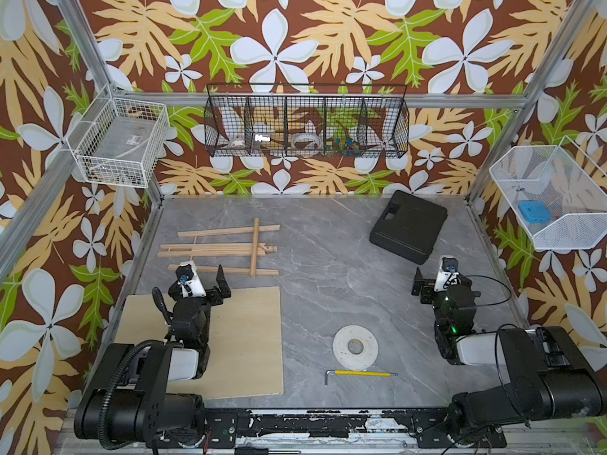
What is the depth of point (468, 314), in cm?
69.4
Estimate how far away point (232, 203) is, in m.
1.215
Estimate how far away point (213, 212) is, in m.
1.188
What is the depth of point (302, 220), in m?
1.173
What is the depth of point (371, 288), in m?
0.995
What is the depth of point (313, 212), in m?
1.184
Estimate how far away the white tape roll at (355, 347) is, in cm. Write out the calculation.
Endpoints: (339, 363), (371, 331)
True size ≈ 12.3 cm
Size in pixels = √((371 - 339)² + (363 - 331)²) = 45 px
Focal length ≈ 330 px
Depth = focal length · true size / size in pixels = 330 · 12.3 / 45 = 90.2 cm
